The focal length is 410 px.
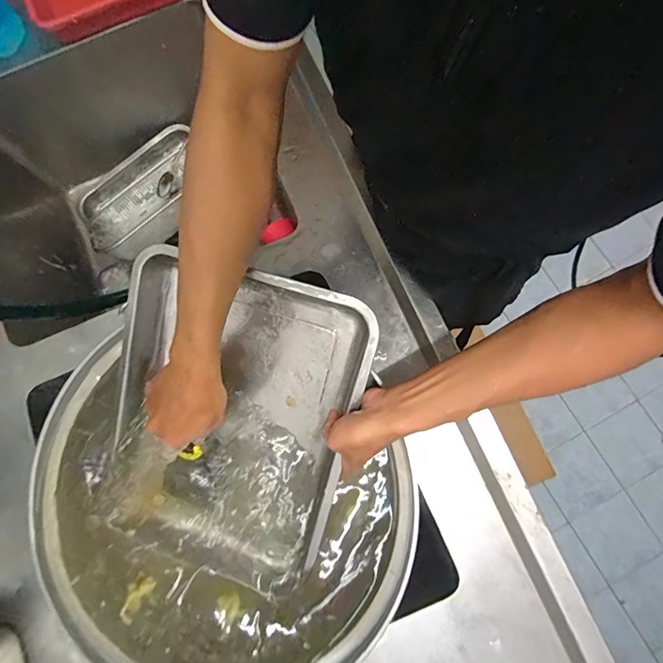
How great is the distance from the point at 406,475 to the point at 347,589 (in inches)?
6.03

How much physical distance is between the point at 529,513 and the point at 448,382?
236 millimetres

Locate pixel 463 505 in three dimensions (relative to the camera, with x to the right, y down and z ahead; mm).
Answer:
(167, 221, 525)

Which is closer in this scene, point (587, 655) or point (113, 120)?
point (587, 655)

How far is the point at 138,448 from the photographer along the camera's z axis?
1.752 feet

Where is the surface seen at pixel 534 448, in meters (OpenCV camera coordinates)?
(0.665, 0.384, 1.359)

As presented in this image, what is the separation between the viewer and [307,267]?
59.0 centimetres

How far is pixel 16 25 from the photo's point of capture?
0.665m

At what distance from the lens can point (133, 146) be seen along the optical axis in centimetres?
90.9

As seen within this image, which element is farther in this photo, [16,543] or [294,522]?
[16,543]

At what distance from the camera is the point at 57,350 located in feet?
1.936

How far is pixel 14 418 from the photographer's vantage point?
1.945ft

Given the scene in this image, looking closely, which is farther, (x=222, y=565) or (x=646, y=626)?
(x=646, y=626)

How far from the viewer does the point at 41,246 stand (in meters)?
0.942

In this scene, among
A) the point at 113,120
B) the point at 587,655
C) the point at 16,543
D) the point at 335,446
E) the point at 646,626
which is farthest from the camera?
the point at 646,626

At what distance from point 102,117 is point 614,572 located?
1840 millimetres

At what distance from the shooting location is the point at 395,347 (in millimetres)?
561

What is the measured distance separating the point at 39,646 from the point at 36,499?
18.8cm

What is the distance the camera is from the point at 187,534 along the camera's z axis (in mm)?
505

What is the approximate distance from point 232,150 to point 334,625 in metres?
0.504

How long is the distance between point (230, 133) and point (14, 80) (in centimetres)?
65.3

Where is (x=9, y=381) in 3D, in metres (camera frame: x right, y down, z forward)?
(-0.457, 0.071, 0.589)

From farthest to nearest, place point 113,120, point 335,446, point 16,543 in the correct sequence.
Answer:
1. point 113,120
2. point 16,543
3. point 335,446
